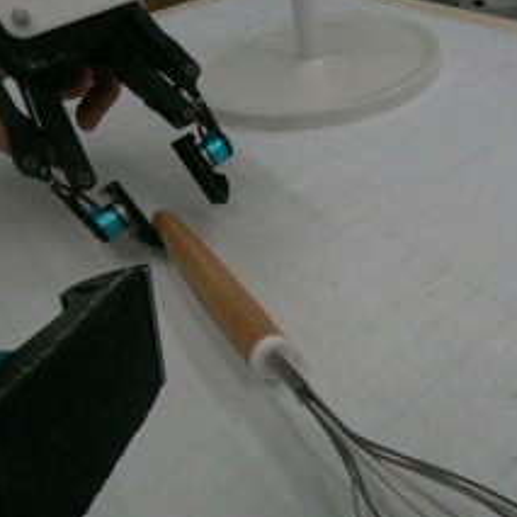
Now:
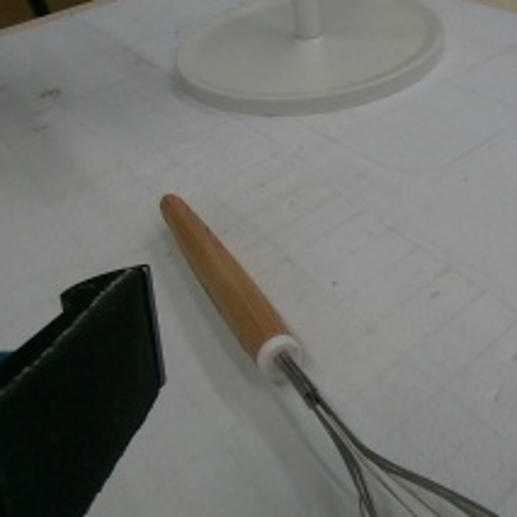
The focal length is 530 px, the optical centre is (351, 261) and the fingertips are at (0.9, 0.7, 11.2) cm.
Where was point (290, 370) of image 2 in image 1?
[282, 368]
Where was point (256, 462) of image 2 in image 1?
[249, 457]
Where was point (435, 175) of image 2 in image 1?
[432, 184]
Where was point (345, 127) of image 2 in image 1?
[346, 140]
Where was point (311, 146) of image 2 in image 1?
[313, 159]
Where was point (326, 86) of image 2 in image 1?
[328, 102]
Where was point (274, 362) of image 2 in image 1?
[267, 362]
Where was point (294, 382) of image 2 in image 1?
[287, 379]
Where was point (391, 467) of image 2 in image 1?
[385, 453]
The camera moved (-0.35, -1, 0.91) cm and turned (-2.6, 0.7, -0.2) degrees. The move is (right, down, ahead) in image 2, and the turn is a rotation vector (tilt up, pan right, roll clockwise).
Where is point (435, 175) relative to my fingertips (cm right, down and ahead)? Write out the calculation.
Match in image 1: (432, 184)
Lens distortion: small
Without the rotation = (432, 184) rotated by (2.6, -0.7, 0.2) degrees = (426, 160)
Parallax in y = 160 − 175 = -15 px
Pixels from centre = 160 − 261 = -101 px
Depth = (focal length × move down − pixels from centre × move ahead) ÷ parallax = (530 × (-1) − (-101) × 0.91) ÷ (-15) = (-530 − (-91.91)) ÷ (-15) = -438.09 ÷ (-15) = 29.2 cm
Right of the camera = (x − centre x) × depth ÷ focal length = (435 − 351) × 29.2 ÷ 530 = 4.6 cm
Down from the camera = (y − centre y) × depth ÷ focal length = (175 − 261) × 29.2 ÷ 530 = -4.7 cm
Offset = (right, down, depth) − fingertips = (4.6, -4.7, 29.2) − (0.9, 0.7, 11.2) = (3.7, -5.4, 18.0) cm
Is that point where the fingertips would close? no
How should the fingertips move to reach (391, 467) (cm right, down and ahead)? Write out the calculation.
Match in image 1: (385, 453)
Lens distortion: small
Without the rotation = (385, 453) rotated by (2.6, -0.7, 0.2) degrees = (377, 426)
Parallax in y = 426 − 467 = -41 px
Pixels from centre = 426 − 261 = 165 px
Depth = (focal length × move down − pixels from centre × move ahead) ÷ parallax = (530 × (-1) − 165 × 0.91) ÷ (-41) = (-530 − 150.15) ÷ (-41) = -680.15 ÷ (-41) = 16.6 cm
Right of the camera = (x − centre x) × depth ÷ focal length = (391 − 351) × 16.6 ÷ 530 = 1.3 cm
Down from the camera = (y − centre y) × depth ÷ focal length = (467 − 261) × 16.6 ÷ 530 = 6.5 cm
Offset = (right, down, depth) − fingertips = (1.3, 6.5, 16.6) − (0.9, 0.7, 11.2) = (0.4, 5.8, 5.4) cm
Is that point where the fingertips would close? no
